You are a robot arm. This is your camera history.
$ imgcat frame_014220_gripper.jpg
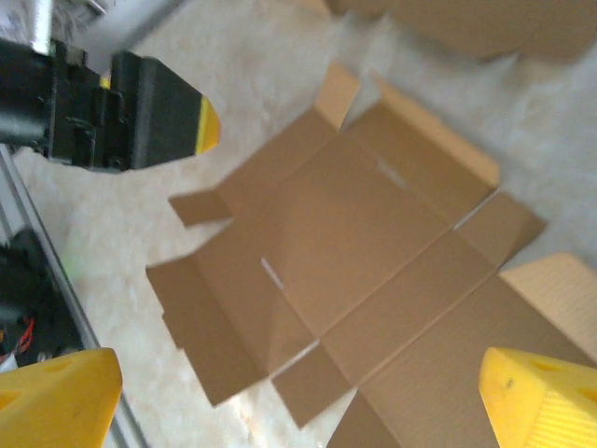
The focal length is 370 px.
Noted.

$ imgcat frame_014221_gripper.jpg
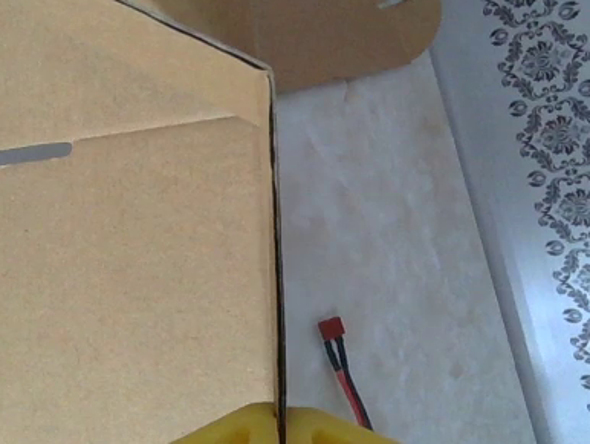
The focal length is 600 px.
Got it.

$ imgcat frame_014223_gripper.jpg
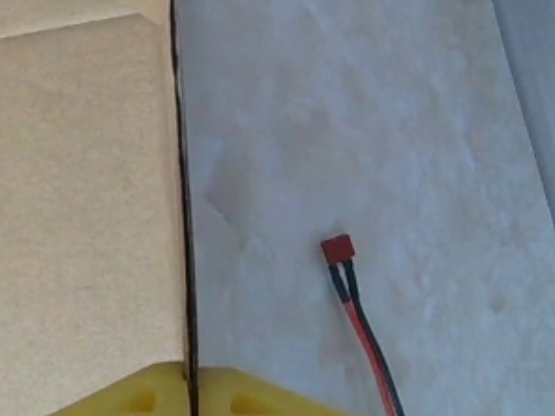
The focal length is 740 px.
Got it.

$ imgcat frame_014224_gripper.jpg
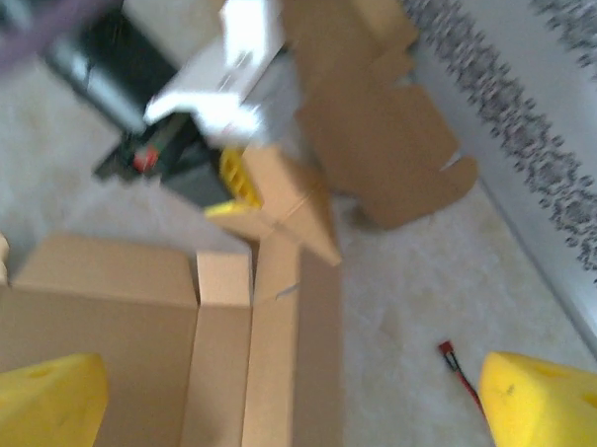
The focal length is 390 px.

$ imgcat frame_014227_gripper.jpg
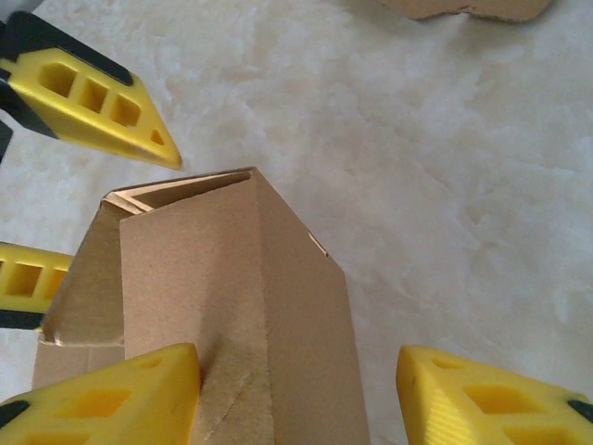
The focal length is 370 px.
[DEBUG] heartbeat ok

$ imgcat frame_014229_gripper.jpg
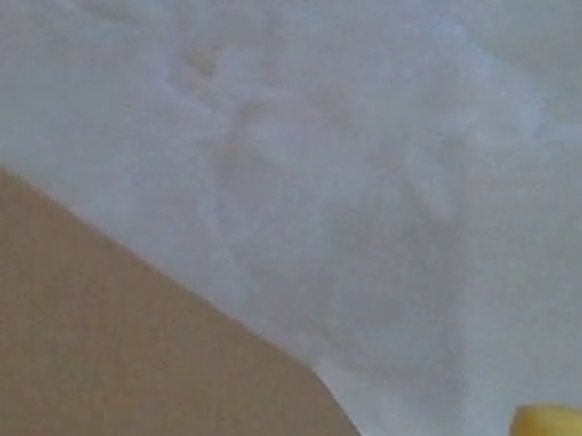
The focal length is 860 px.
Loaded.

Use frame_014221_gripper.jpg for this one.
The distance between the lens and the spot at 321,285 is 369 millimetres.
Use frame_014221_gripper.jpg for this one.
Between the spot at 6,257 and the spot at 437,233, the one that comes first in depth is the spot at 6,257.
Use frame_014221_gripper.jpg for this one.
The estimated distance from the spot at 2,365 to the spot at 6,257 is 30 millimetres.
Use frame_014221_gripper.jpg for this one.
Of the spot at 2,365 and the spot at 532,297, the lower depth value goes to the spot at 2,365.
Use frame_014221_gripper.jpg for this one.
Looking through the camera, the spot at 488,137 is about 516 millimetres away.
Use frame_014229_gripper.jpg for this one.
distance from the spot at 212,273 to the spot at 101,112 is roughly 56 millimetres
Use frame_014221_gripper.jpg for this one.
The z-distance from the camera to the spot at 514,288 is 534 millimetres.
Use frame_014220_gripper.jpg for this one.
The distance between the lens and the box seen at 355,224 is 339 millimetres.
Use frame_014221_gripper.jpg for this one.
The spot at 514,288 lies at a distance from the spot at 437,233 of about 121 millimetres.
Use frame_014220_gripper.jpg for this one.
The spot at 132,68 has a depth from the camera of 190 millimetres.
